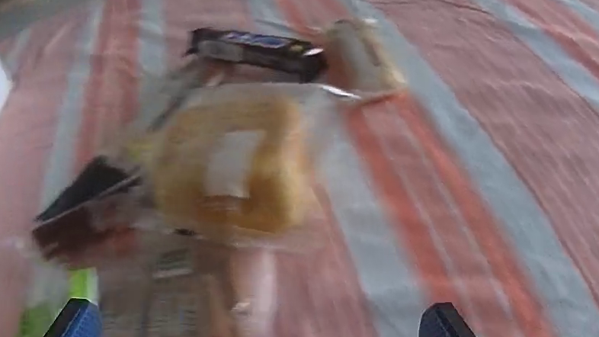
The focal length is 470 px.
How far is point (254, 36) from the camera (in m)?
0.340
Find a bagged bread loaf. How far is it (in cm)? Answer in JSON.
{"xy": [236, 174], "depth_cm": 20.9}
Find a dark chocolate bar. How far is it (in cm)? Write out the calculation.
Pixel: (259, 52)
Opposite edges: (190, 36), (327, 66)
Size in the image = sqrt((327 - 190)^2 + (66 - 36)^2) = 140 px
Physical size ≈ 10.7 cm
Depth = focal length * physical size / size in the image = 470 * 10.7 / 140 = 35.9 cm
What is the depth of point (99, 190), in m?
0.287
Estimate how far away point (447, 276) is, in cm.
20.7
